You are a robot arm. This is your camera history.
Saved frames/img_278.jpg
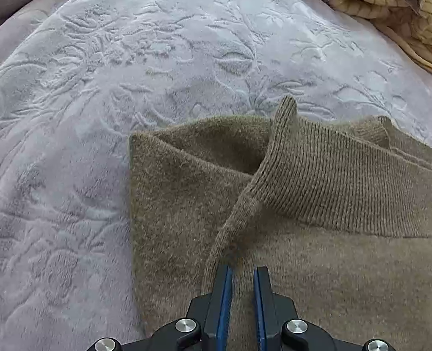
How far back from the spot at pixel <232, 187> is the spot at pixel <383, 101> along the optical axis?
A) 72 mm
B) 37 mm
A
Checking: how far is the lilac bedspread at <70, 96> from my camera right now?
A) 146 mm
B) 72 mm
A
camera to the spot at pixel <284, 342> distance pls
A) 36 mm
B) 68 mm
B
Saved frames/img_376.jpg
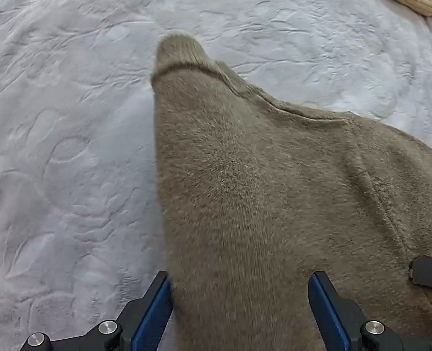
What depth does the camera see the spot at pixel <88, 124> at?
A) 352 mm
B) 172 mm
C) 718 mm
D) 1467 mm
B
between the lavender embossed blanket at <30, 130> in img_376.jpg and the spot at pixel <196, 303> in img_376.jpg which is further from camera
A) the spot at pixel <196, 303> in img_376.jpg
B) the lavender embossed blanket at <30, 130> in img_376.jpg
B
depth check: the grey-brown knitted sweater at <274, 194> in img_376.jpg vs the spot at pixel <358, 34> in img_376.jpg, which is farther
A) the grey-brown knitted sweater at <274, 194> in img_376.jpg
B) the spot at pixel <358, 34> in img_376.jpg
B
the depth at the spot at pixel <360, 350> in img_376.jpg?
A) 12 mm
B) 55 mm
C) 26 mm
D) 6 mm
B
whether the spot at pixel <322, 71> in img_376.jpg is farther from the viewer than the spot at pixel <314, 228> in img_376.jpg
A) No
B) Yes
B
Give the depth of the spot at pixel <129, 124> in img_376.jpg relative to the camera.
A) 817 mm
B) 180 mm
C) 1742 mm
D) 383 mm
B
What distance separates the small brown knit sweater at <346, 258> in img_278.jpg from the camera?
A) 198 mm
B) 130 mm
B
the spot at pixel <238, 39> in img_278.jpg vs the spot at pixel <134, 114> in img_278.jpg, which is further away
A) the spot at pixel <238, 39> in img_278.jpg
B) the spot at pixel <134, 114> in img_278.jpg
A
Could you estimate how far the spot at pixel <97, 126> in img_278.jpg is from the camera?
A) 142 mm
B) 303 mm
A
